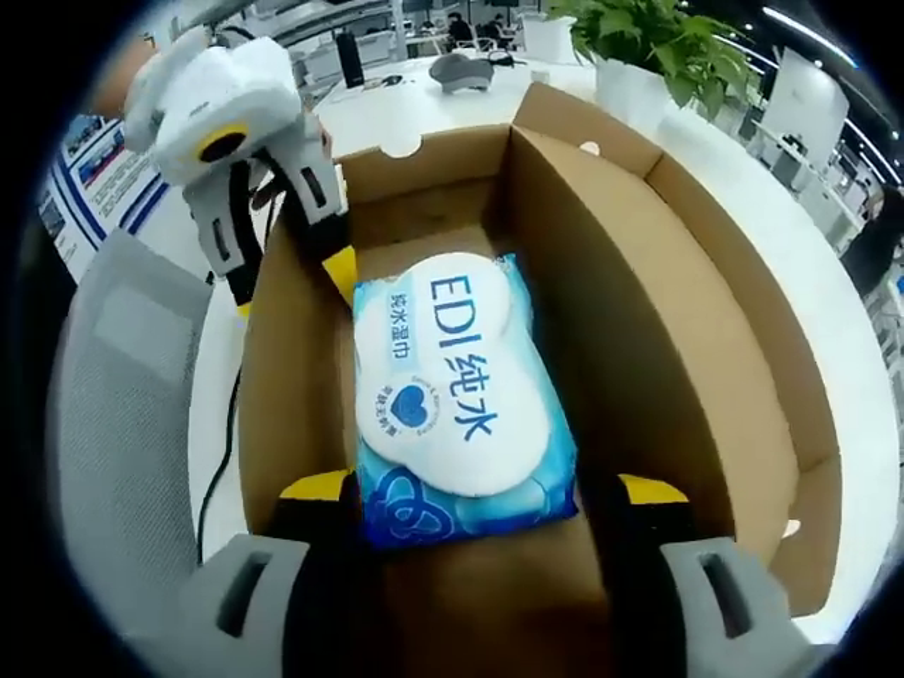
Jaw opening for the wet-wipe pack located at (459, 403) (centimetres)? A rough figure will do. 8
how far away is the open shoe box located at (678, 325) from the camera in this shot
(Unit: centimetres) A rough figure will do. 9
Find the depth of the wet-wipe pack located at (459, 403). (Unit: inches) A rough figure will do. 4
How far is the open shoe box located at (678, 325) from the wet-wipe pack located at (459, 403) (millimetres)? 86
